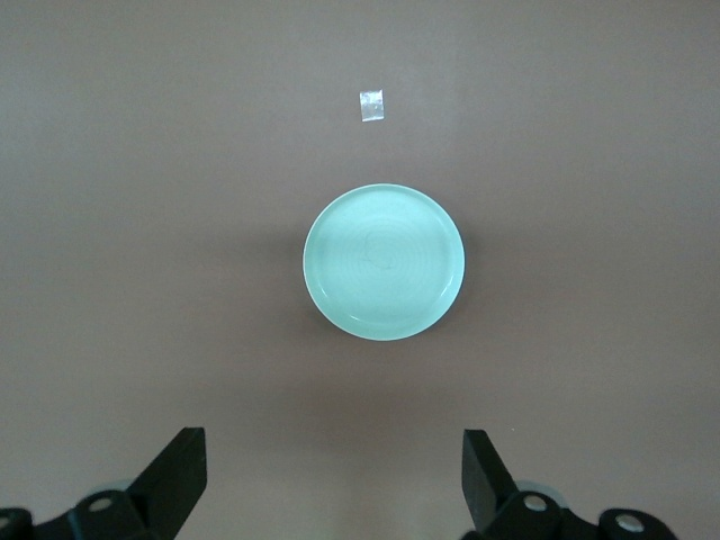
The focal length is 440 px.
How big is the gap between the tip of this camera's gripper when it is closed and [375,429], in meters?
0.434

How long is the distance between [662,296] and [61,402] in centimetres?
77.4

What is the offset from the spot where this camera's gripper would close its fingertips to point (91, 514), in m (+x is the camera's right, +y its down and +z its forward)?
(-0.052, -0.007, -0.065)

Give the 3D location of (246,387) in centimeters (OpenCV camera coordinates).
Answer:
(-15.1, 14.6, 56.2)

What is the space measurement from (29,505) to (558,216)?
81.4 cm

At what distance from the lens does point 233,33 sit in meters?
0.450

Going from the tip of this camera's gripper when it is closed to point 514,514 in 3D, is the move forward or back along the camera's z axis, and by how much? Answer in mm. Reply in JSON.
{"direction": "back", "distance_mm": 64}

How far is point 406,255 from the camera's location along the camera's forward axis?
20.03 inches

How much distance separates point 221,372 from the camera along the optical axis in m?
0.557

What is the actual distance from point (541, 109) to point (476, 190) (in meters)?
0.107

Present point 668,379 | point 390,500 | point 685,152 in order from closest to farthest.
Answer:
point 685,152 < point 668,379 < point 390,500

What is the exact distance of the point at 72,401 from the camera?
574 mm

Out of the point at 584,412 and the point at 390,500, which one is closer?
the point at 584,412

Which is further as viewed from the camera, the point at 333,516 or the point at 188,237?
the point at 333,516

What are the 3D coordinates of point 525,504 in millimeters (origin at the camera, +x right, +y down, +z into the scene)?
(39, 55, 103)

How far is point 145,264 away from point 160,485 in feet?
1.507

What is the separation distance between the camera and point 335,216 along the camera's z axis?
49.7 cm

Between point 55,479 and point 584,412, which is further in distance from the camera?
point 55,479

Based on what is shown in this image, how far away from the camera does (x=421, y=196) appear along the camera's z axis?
0.478 m

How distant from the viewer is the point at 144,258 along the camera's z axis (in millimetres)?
519

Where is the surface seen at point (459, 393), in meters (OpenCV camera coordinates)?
(0.123, 0.151, 0.556)

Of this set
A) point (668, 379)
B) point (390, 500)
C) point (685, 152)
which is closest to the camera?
point (685, 152)

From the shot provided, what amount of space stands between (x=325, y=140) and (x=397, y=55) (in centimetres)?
11.5

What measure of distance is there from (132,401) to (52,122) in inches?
13.82

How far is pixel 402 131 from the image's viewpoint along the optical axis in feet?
1.551

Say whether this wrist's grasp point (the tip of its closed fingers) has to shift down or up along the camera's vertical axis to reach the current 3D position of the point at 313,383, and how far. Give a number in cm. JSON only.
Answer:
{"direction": "down", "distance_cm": 7.6}

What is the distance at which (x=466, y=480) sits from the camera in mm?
145
